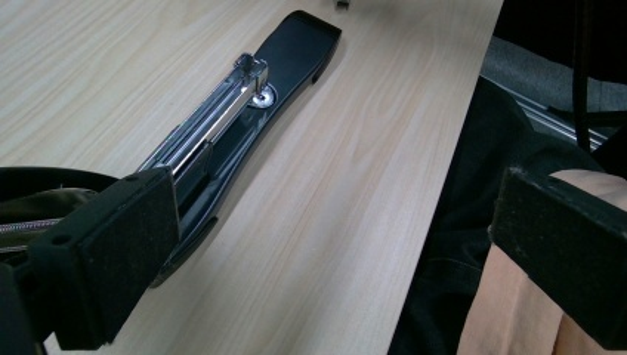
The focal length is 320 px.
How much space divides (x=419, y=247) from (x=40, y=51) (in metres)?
0.303

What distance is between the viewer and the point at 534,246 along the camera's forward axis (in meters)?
0.081

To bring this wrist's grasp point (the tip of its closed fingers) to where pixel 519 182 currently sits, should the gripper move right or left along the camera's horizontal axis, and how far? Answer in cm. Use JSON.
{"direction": "right", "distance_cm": 4.4}

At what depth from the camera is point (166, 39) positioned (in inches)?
10.03

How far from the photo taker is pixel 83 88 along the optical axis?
0.225 metres

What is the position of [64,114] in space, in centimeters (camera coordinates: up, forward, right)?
(4.2, 21.4, -16.7)

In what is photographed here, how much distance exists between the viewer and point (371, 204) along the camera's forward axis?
0.714 feet

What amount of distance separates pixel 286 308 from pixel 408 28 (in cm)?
26.9

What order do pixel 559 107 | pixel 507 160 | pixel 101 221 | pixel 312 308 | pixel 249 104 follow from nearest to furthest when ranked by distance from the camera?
1. pixel 101 221
2. pixel 312 308
3. pixel 249 104
4. pixel 507 160
5. pixel 559 107

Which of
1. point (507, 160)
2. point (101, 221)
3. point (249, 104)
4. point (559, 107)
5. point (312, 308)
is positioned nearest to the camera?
point (101, 221)

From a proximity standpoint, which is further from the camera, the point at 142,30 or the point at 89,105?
the point at 142,30

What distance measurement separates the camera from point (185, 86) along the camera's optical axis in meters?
0.238

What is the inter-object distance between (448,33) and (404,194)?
7.36 inches

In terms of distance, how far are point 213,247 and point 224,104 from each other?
0.085m

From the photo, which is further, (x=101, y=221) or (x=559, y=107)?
(x=559, y=107)

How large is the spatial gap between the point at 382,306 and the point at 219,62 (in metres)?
0.212

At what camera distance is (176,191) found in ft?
0.550

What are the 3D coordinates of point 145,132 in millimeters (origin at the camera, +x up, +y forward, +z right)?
(31, 217, -114)

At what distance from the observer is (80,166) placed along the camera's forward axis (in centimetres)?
20.0

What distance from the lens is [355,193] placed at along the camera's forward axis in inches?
8.66

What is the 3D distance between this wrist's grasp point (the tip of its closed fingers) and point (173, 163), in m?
0.099

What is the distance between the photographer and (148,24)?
0.259 metres

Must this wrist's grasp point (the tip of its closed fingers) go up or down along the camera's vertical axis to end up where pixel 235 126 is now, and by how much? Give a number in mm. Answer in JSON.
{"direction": "up", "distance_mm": 35}

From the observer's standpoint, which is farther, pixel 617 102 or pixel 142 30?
pixel 617 102

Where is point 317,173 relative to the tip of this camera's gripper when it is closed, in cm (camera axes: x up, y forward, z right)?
(0.5, 11.0, -0.7)

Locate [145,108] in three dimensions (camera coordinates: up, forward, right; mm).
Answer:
(49, 225, -118)

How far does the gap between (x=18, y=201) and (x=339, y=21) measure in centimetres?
26.9
